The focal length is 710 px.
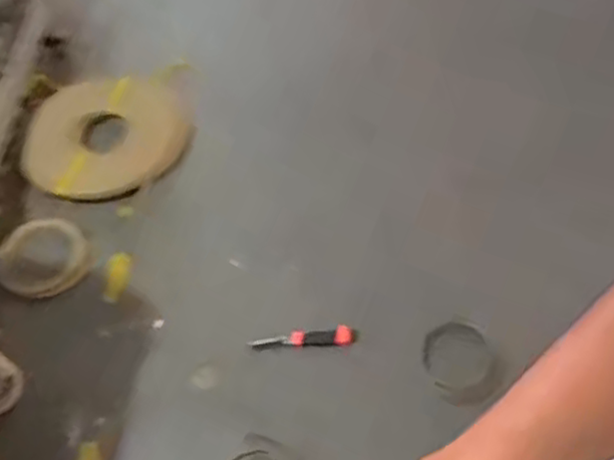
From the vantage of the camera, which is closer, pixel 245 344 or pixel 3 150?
pixel 245 344

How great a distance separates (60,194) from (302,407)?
0.853 meters

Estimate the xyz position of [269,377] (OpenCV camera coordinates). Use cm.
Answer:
(-8.3, 32.9, 157.2)

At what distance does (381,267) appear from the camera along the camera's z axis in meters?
1.630

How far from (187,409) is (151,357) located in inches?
5.96

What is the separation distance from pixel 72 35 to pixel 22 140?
1.327 feet

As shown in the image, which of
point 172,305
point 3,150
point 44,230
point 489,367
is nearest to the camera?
point 489,367

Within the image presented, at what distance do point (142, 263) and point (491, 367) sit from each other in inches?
33.15

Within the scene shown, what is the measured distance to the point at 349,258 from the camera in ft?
5.422

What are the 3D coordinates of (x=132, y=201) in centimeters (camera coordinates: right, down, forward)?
(-47.5, -7.7, 193.0)

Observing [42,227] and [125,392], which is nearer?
[125,392]

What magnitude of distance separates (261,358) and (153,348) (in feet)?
0.851

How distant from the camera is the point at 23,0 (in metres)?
2.172

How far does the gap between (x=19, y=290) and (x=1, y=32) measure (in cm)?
90.5

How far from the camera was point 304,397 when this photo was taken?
1.578m

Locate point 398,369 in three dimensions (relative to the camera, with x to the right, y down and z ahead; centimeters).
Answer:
(20.7, 31.8, 159.8)

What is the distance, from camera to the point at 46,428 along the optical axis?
156.6 cm

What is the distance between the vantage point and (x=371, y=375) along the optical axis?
62.58 inches

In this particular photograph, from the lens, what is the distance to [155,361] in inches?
63.33

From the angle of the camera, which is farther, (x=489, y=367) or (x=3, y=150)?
(x=3, y=150)

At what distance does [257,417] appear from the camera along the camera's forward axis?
5.109ft

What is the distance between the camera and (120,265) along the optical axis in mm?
1685

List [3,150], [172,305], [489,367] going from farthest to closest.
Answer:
[3,150], [172,305], [489,367]
